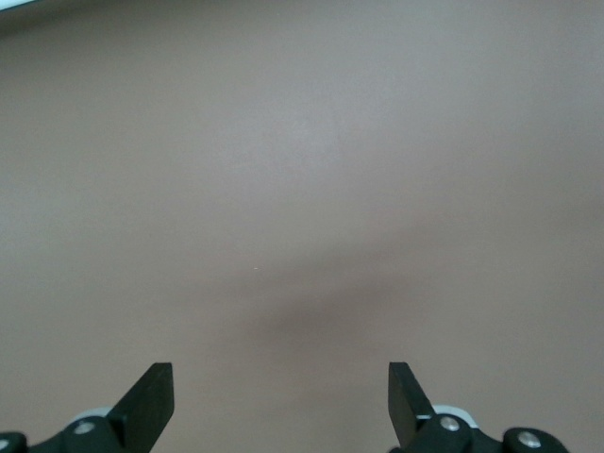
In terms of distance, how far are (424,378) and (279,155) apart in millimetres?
420

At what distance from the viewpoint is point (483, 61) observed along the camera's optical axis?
52.8cm

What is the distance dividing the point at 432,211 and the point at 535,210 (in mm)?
157

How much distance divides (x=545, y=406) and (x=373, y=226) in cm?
40.8

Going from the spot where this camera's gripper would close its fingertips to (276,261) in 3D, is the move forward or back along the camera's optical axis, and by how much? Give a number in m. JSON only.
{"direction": "forward", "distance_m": 0.402}

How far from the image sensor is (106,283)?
0.57 metres

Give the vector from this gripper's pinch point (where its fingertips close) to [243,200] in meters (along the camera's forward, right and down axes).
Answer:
(0.392, -0.082, -0.108)

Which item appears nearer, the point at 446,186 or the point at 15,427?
the point at 446,186

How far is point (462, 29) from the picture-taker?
20.63 inches

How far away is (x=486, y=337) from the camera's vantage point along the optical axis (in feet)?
1.89

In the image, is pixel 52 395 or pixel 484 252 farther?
pixel 52 395

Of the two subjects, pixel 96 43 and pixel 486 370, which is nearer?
pixel 96 43

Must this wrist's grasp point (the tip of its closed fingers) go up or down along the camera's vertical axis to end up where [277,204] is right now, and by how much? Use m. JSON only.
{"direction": "up", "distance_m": 0.102}

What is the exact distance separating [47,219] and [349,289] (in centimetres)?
48.3

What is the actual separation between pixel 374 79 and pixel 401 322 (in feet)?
1.22

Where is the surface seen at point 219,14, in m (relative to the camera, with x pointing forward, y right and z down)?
(0.526, -0.124, -0.313)

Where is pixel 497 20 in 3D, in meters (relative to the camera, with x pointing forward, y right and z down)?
(0.522, 0.278, -0.303)

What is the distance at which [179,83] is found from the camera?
53.8cm

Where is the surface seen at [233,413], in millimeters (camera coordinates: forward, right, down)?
(597, -117, 301)

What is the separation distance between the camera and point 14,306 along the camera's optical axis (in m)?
0.58

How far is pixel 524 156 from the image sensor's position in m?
0.54

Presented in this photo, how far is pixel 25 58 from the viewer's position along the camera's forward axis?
1.765 ft

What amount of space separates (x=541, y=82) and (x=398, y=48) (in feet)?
0.70

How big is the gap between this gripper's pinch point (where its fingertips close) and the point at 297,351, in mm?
438

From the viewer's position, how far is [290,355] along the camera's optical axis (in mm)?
583
